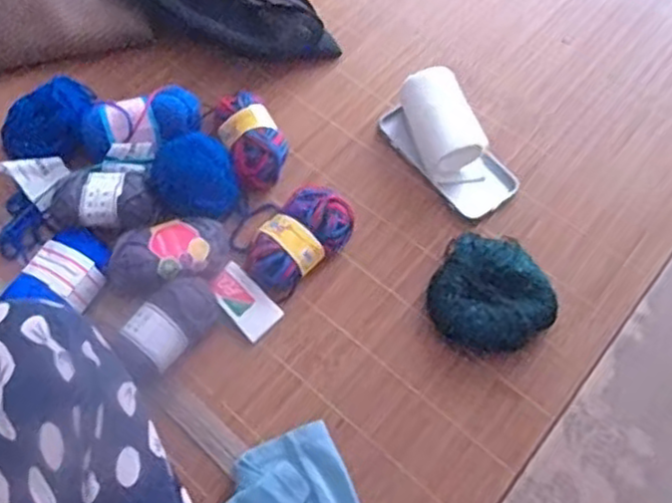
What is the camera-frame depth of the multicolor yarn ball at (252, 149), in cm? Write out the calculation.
Edges: (231, 95), (273, 186)
Physical span across the view ≈ 10.3 cm
Span in pixels = √((273 - 231)² + (186 - 95)²) = 100 px
Focal length ≈ 710 px
Distance = focal length · physical span / span in pixels = 710 · 10.3 / 100 = 73.1 cm
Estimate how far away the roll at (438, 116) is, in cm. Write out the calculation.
Edges: (411, 73), (461, 169)
Physical span across the view ≈ 11.0 cm
Span in pixels = √((461 - 411)² + (169 - 73)²) = 108 px
Distance = focal length · physical span / span in pixels = 710 · 11.0 / 108 = 72.3 cm
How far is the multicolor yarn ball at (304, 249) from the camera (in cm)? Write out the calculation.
Edges: (253, 280), (344, 198)
Physical span across the view ≈ 11.6 cm
Span in pixels = √((344 - 253)² + (280 - 198)²) = 122 px
Distance = focal length · physical span / span in pixels = 710 · 11.6 / 122 = 67.5 cm
